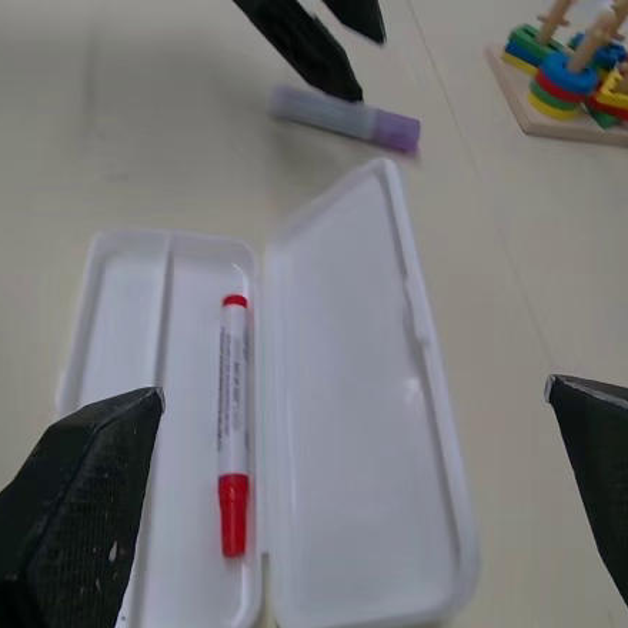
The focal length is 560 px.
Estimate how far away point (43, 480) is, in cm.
6.6
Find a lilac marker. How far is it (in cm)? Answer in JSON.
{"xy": [318, 110], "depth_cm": 40.5}
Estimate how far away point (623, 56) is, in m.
0.511
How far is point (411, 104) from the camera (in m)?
0.466
